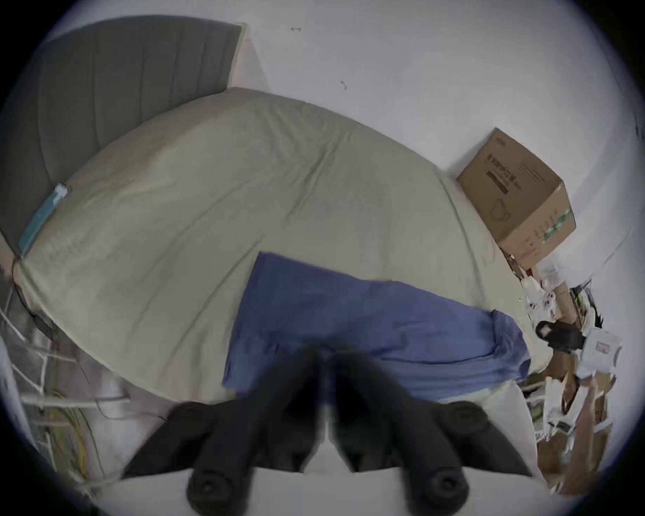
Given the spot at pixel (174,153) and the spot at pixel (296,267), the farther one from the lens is the spot at pixel (174,153).
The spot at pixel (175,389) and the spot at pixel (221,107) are 75.2 centimeters apart.
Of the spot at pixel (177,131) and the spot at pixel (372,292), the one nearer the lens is the spot at pixel (372,292).
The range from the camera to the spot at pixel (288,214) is 29.4 centimeters.
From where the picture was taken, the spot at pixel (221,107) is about 48.5 centimeters away.
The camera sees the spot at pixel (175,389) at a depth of 11.9 centimeters.
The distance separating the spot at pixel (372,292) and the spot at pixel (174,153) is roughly 44.2 centimeters.
